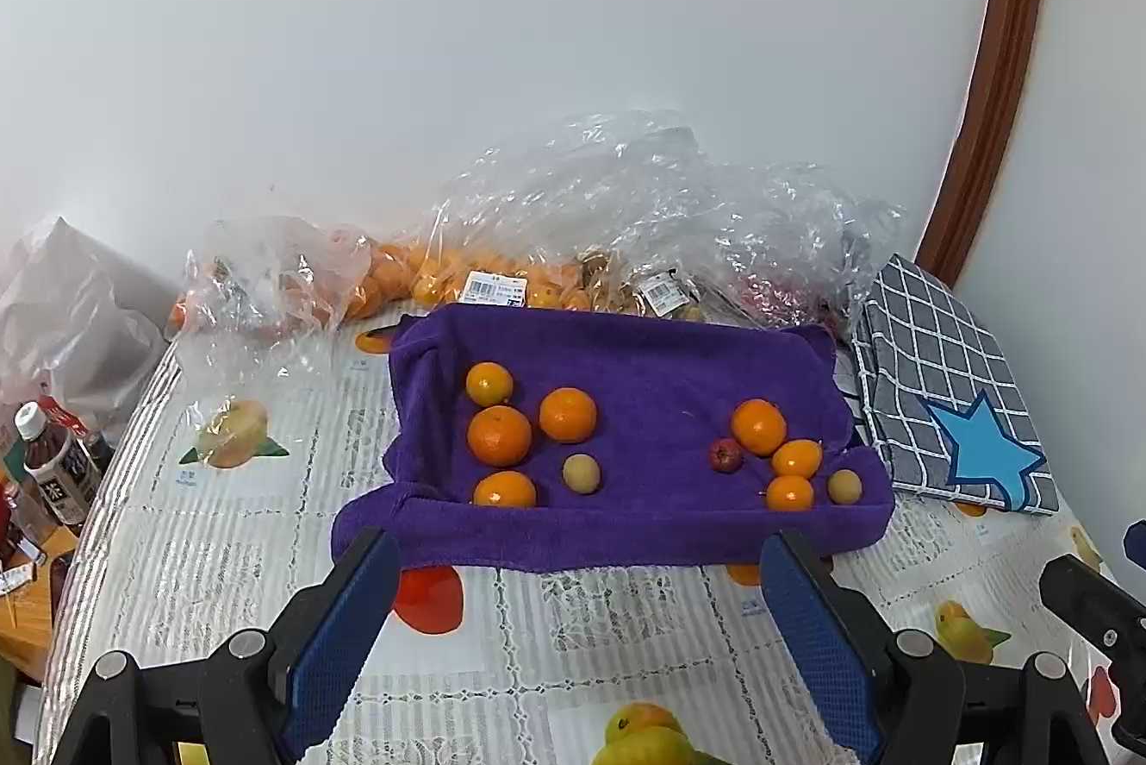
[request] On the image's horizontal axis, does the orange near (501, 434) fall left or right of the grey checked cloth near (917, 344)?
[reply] Left.
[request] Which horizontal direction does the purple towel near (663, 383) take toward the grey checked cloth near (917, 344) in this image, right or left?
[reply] Right.
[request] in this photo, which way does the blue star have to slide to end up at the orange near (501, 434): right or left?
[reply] Left.
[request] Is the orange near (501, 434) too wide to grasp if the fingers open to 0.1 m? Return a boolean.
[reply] False
